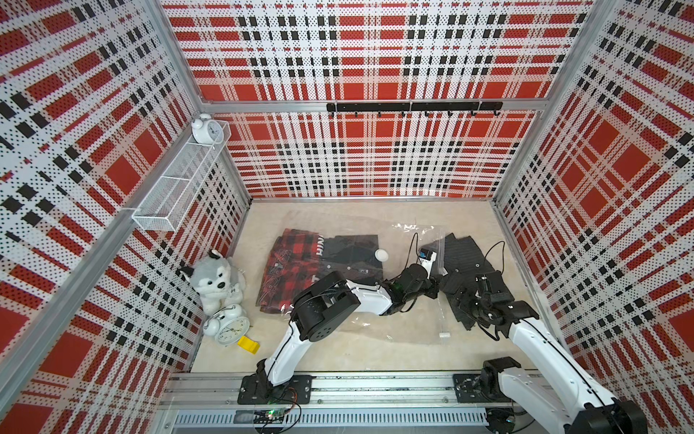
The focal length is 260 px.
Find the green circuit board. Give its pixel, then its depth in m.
(275, 413), 0.706 m
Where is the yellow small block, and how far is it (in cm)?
(253, 347), 80.8 cm
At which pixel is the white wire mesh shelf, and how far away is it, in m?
(163, 208), 0.693 m
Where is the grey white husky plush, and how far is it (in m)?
(218, 283), 0.784 m
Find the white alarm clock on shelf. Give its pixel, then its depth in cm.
(205, 130), 81.0 cm
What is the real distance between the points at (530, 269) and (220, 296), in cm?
114.2
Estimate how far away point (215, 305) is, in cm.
87.5
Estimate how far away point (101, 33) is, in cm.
58.4
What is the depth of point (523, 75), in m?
0.862
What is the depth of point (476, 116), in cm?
98.2
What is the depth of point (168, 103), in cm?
78.3
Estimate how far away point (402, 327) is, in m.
0.865
